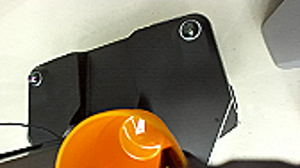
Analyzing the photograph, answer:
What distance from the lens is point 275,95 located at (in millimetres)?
599

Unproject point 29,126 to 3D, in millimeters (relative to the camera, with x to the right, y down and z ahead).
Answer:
(-358, 125, 479)

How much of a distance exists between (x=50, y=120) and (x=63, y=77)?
145 millimetres

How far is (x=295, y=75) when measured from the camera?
0.588 metres

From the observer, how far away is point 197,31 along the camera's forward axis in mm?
415

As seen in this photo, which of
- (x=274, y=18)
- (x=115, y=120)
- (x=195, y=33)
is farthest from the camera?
(x=274, y=18)

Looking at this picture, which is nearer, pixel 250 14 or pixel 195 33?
pixel 195 33

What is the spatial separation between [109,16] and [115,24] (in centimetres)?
5.2

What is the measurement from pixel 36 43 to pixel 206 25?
0.987 metres

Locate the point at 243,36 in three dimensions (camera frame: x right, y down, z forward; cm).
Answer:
(37.1, -18.8, 63.6)

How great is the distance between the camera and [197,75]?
1.329 feet

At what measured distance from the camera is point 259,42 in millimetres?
621

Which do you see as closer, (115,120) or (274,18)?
(115,120)

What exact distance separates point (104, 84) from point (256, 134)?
0.586 metres

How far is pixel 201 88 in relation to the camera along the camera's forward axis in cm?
39.9

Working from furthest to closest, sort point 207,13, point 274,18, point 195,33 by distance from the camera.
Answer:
point 207,13 > point 274,18 > point 195,33

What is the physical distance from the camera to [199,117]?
1.277 ft

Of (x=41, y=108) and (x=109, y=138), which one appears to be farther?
(x=41, y=108)

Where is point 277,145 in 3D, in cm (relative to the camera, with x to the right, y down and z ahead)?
(46.8, 22.6, 58.8)

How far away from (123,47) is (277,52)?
52.9cm

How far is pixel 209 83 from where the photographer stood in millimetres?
394

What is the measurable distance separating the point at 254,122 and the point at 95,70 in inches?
24.24

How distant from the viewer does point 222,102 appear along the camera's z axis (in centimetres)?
38.0
